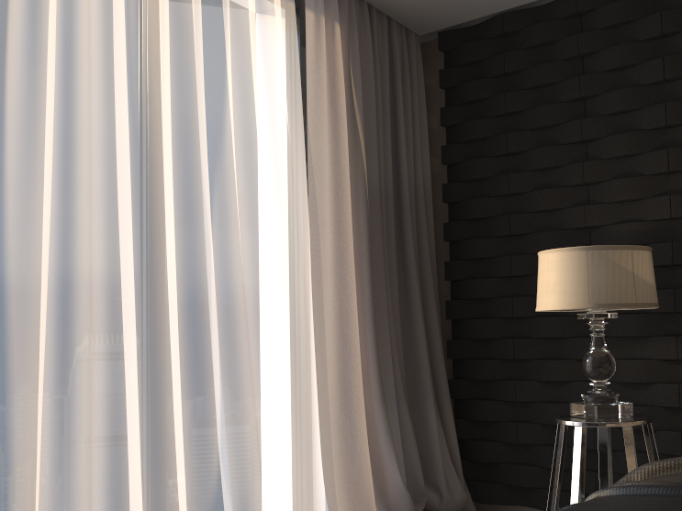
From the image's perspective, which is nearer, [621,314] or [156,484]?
[156,484]

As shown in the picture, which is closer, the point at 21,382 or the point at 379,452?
the point at 21,382

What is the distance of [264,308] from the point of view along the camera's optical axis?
3130 millimetres

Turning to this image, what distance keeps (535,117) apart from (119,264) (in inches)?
82.9

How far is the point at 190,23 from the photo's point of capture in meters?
2.89

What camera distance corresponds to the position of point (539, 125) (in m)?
3.74

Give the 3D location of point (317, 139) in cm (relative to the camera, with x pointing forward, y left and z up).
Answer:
(345, 10, 49)

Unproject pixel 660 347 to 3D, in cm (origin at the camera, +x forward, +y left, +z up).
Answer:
(328, -135, -39)

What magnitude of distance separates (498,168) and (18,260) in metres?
2.34

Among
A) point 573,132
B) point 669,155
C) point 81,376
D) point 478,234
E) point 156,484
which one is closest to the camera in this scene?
point 81,376

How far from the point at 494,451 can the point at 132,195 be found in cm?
212

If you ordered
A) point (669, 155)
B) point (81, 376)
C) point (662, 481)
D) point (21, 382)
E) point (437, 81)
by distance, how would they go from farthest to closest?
point (437, 81)
point (669, 155)
point (81, 376)
point (21, 382)
point (662, 481)

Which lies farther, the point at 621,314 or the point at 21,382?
the point at 621,314

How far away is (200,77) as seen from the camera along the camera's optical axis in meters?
2.88

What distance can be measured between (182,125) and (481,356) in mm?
1884

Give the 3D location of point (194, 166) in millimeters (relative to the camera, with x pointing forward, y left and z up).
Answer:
(2857, 496, 304)

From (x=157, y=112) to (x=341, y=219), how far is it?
1048mm

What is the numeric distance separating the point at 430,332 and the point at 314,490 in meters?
1.04

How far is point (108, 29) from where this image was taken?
2.60 m

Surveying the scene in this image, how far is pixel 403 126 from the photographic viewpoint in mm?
3976

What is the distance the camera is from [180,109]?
113 inches

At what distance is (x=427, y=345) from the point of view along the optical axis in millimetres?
3945

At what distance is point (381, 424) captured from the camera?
3465 millimetres
